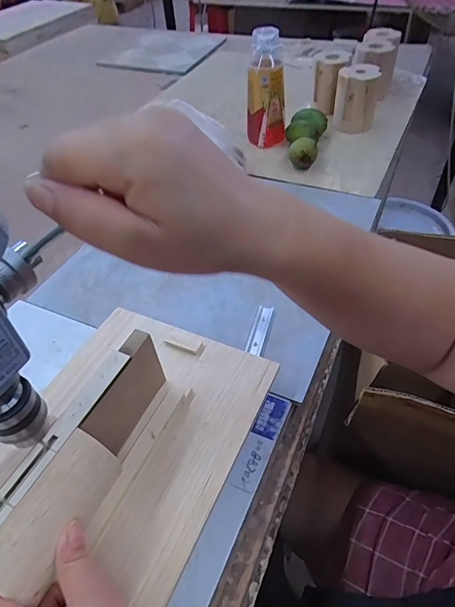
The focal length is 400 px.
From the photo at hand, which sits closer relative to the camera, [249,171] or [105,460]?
[105,460]

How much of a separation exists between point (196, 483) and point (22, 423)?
162mm

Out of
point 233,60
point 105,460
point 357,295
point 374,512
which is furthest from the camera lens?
point 233,60

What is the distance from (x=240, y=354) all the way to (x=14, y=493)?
0.24m

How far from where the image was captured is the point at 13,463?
0.28 metres

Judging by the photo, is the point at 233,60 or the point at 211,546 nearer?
the point at 211,546

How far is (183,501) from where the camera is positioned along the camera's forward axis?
0.34 m

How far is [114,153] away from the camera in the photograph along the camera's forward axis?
160 millimetres

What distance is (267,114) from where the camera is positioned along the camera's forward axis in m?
0.75

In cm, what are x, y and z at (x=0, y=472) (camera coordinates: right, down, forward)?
(-15.7, 11.6, 28.0)

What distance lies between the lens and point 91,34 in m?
1.28

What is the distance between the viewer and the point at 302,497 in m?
0.53

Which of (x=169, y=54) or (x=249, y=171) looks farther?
(x=169, y=54)

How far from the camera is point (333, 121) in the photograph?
803 millimetres

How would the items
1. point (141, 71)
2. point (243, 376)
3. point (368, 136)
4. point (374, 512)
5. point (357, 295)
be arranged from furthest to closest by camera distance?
point (141, 71)
point (368, 136)
point (374, 512)
point (243, 376)
point (357, 295)

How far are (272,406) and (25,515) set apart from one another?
0.24 meters

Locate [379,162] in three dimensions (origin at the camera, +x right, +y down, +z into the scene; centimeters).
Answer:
(27.6, -25.5, 73.5)

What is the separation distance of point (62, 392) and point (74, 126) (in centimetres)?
75.5

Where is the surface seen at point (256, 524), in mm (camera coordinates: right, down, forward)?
(26, 198, 363)

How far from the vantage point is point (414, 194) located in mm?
1811

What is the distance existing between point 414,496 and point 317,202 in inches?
18.11

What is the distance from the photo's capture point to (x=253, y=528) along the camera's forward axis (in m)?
0.36

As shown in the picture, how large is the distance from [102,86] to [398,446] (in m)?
1.12
